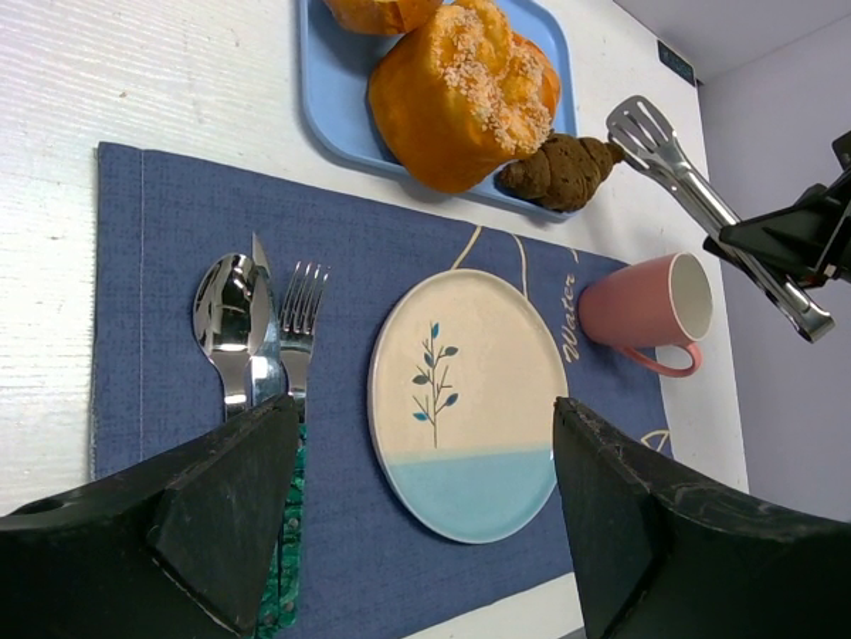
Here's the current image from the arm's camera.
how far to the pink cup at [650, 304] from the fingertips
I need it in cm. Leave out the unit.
38.3

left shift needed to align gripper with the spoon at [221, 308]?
Yes

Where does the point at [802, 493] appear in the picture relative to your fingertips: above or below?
Below

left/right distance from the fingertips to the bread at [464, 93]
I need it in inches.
0.7 to the right

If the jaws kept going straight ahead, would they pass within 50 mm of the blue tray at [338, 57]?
No

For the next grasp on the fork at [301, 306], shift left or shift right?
left

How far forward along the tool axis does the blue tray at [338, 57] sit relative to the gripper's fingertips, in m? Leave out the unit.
0.329

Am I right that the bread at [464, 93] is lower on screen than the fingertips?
No

